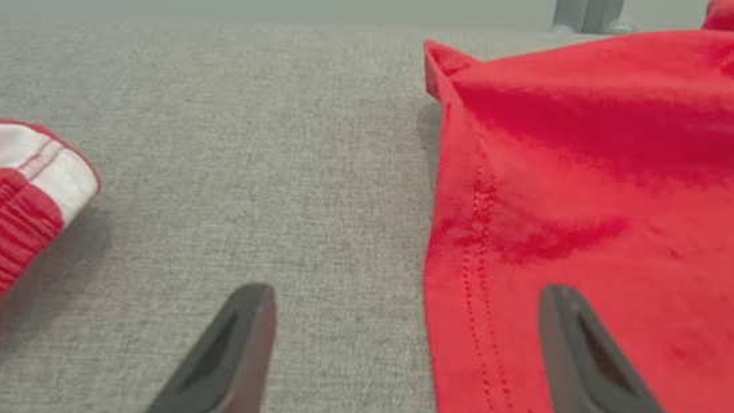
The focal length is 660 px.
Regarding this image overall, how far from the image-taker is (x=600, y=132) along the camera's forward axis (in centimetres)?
21.0

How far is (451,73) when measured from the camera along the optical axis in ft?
0.76

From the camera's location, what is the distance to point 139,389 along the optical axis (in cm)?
15.7

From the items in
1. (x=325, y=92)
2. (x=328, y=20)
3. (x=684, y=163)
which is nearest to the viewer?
(x=684, y=163)

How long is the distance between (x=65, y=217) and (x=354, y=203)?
3.34 inches

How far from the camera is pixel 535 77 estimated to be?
0.735 ft

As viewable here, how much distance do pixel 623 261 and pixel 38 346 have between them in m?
0.16

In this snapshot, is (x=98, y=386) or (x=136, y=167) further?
(x=136, y=167)

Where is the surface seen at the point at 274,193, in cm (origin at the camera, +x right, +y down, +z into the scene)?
(-3.0, -0.4, 21.7)

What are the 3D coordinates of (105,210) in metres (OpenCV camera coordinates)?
(-0.083, 0.001, 0.211)

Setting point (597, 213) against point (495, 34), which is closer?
point (597, 213)

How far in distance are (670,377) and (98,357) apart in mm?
141

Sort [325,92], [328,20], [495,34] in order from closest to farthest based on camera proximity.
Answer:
[325,92] → [495,34] → [328,20]

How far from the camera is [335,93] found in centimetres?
27.4

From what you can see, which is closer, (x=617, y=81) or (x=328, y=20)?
(x=617, y=81)

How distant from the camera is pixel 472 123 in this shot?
22.3 centimetres

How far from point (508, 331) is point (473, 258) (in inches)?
1.05

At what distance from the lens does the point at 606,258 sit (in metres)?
0.18

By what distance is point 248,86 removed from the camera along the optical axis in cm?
27.8

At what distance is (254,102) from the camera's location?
0.27 m

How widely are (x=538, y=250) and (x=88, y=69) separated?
0.708 feet

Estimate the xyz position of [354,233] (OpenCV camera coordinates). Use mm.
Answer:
(-4, 8, 202)

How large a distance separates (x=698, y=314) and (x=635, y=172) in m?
0.06
